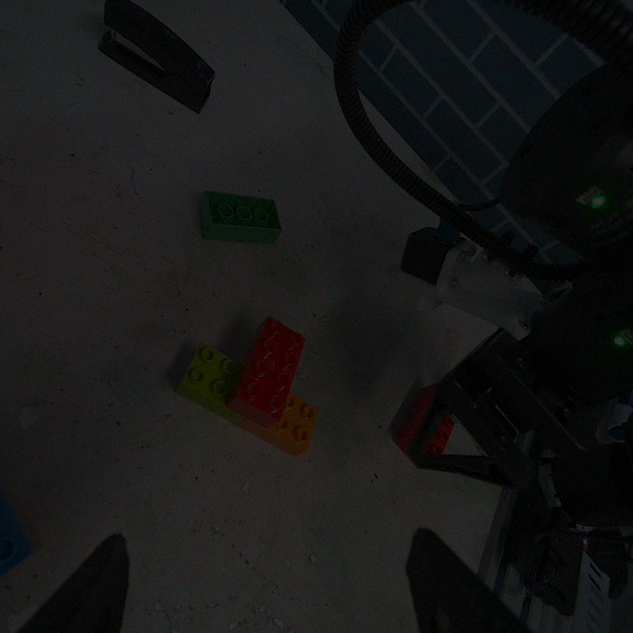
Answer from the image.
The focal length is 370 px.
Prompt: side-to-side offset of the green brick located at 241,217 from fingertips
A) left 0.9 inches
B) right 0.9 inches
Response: A) left 0.9 inches

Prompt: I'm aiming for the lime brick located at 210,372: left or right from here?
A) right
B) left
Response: B) left

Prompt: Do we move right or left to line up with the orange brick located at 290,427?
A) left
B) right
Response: B) right

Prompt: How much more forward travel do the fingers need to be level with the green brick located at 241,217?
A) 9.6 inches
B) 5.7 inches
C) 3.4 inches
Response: A) 9.6 inches

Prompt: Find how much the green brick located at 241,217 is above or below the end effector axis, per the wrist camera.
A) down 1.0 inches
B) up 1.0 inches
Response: B) up 1.0 inches

